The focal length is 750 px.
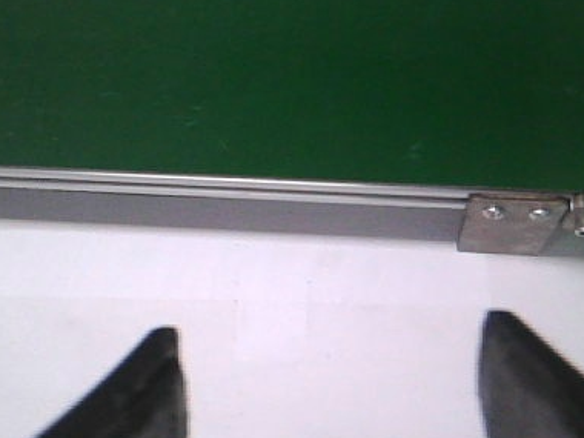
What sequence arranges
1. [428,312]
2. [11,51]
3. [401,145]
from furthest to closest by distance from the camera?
[428,312]
[11,51]
[401,145]

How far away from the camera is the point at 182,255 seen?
33.6 cm

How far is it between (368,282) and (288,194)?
0.070 meters

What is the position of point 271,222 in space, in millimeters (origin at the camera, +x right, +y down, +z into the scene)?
(-9, 1, 332)

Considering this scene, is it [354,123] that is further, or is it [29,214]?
[29,214]

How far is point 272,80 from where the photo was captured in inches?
10.98

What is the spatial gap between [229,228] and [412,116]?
0.107 meters

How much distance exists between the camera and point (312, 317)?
1.056 feet

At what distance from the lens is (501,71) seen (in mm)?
269

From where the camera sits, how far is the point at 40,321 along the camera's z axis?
33.4cm

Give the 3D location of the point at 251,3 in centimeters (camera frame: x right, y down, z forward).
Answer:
(-1.6, -8.3, 28.9)

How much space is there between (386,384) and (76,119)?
16.0 cm

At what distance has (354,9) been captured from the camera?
0.284m

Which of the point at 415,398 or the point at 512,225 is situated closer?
the point at 512,225

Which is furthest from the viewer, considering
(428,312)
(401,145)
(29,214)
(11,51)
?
(29,214)

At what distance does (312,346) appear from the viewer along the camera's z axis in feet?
1.045

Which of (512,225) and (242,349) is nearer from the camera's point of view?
(512,225)

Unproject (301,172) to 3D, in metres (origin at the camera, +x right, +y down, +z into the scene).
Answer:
(0.004, -0.016, 0.267)

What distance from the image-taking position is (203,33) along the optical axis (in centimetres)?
28.8

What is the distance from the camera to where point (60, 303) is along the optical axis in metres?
0.336

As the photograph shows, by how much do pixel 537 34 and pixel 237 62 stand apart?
0.112 m

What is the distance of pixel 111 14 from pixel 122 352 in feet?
0.457

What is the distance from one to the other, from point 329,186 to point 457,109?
0.054m
